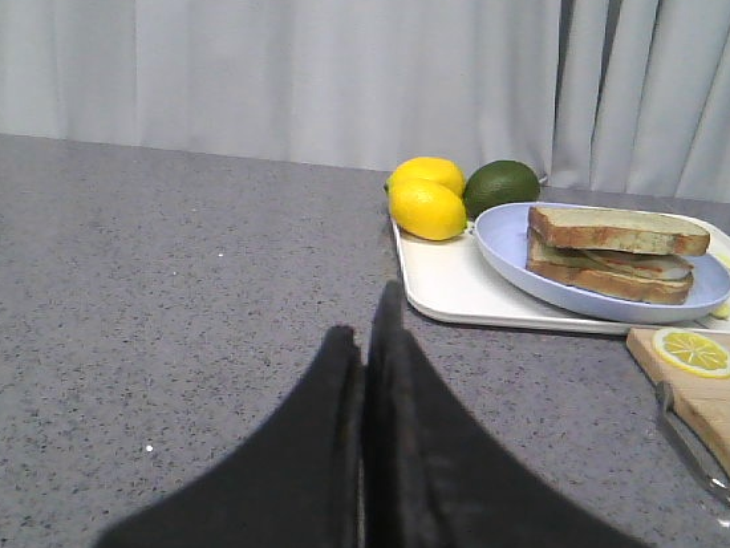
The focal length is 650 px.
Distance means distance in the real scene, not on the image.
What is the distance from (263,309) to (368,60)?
0.393 metres

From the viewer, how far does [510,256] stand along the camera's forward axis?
24.63 inches

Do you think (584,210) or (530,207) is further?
(530,207)

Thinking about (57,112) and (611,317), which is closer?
(611,317)

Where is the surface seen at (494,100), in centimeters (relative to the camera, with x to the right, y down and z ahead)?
(16.0, -21.5, 79.1)

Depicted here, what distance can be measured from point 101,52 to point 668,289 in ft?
2.126

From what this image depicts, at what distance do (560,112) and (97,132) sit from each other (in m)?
0.568

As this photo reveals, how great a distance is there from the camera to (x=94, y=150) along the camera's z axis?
776 millimetres

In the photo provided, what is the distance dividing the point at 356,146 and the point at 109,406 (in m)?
0.503

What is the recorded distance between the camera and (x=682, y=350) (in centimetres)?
47.3

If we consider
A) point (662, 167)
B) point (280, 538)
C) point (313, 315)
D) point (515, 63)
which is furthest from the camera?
point (662, 167)

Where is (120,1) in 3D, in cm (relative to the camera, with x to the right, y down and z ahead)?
(-27.3, -30.3, 71.6)

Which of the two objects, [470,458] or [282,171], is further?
[282,171]

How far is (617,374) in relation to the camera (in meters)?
0.473

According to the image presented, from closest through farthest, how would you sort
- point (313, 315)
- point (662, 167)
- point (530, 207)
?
point (313, 315), point (530, 207), point (662, 167)

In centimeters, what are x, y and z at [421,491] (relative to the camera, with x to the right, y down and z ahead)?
(0.6, 2.3, 7.3)

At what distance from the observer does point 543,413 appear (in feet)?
1.392

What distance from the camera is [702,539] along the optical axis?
34.6 cm

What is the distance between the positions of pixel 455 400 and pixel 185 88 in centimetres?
74.8

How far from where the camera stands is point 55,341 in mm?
439

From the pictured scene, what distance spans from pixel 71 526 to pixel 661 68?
0.765m

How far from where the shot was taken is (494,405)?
42.6 centimetres

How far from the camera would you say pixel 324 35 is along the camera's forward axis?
74.5 cm
